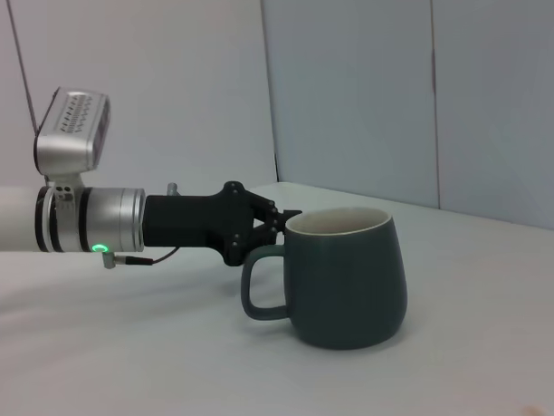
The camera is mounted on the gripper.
How much more depth does the surface at (24, 244) have than the cup at (343, 273)? Use metres.
=> 0.071 m
What distance separates the surface at (354, 266) from the camera? Use metres.
=> 0.391 m
how far away is the surface at (293, 53) from the camera in this shot
Use metres.
=> 0.947 m
depth from camera for the surface at (23, 111)
Use metres.
=> 0.827 m
